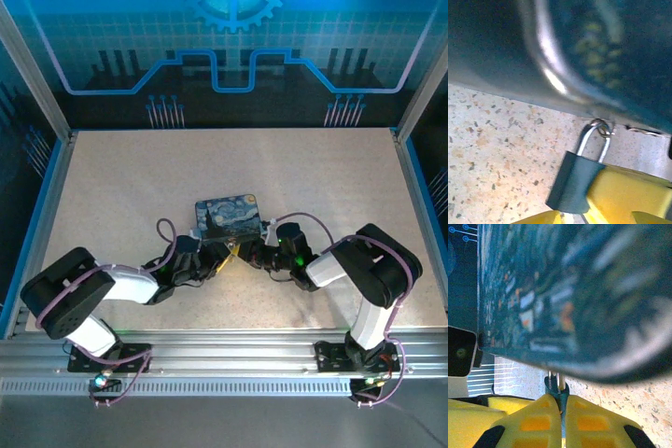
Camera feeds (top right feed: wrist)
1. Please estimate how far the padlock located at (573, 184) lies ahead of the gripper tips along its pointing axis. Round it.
2 cm
